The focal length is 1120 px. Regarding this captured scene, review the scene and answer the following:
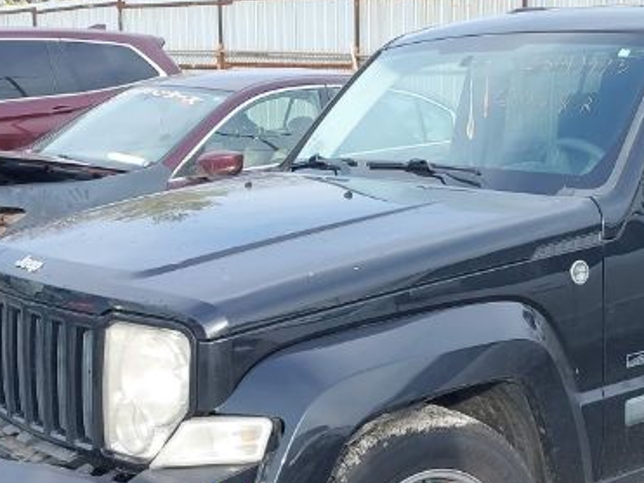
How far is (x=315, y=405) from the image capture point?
108 inches

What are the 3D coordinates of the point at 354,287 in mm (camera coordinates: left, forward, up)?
(-87, 2904, -120)

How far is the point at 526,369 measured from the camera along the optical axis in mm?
3116

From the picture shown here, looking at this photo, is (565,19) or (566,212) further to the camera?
(565,19)

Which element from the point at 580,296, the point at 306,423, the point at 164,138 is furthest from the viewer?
the point at 164,138

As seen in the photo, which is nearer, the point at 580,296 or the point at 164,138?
the point at 580,296

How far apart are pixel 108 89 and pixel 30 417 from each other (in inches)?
268

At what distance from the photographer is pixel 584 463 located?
3.31 m

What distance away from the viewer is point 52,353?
308 cm

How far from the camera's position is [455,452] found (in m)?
2.98

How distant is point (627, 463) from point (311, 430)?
4.19ft

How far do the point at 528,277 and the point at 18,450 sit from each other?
150 cm

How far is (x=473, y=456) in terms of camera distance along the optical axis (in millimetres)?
3019

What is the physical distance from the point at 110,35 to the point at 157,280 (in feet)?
23.8

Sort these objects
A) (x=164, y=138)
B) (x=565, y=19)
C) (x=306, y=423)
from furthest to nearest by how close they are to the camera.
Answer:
(x=164, y=138), (x=565, y=19), (x=306, y=423)

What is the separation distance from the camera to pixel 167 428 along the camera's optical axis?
2788 mm

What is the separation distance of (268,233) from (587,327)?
0.99 meters

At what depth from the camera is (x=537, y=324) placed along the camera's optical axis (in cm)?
318

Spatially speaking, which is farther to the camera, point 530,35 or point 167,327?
point 530,35

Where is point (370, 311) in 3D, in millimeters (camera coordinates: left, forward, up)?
(-128, 2918, -185)

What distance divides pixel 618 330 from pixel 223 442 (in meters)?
1.35

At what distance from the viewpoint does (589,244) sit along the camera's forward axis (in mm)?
3303

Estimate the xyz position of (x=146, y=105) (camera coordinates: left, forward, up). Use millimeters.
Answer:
(1120, 7473, 869)
